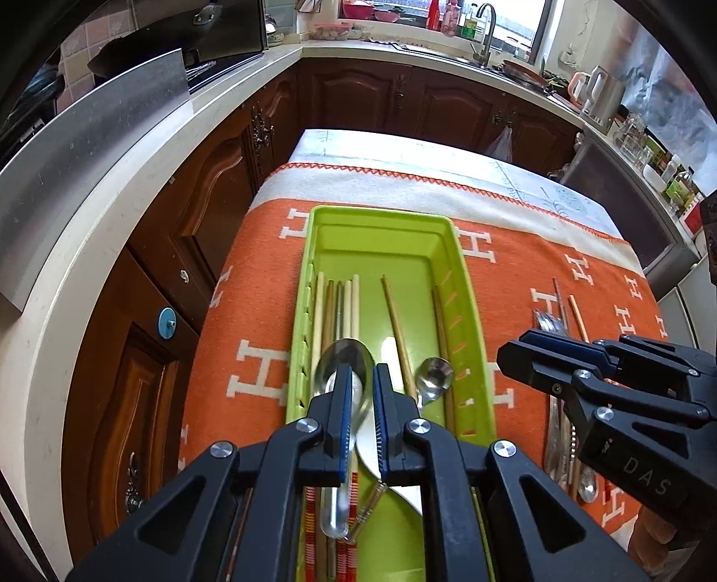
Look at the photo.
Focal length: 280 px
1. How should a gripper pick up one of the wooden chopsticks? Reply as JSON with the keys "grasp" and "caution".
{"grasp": "close the jaws across the thin stick near its middle", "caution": "avoid catching the neighbouring utensils while lifting"}
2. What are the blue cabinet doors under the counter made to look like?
The cabinet doors are actually dark brown, with a carved wood look.
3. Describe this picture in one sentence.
Black gripper jaws reach over a green basket of chopsticks and spoons on a cloth-covered table in a kitchen, with more utensils lying to the right.
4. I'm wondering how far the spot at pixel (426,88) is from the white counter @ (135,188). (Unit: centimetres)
About 90 centimetres, straight-line.
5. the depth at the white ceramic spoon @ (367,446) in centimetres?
The white ceramic spoon @ (367,446) sits about 16 centimetres away.
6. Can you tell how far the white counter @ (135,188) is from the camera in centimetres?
16 centimetres, roughly.
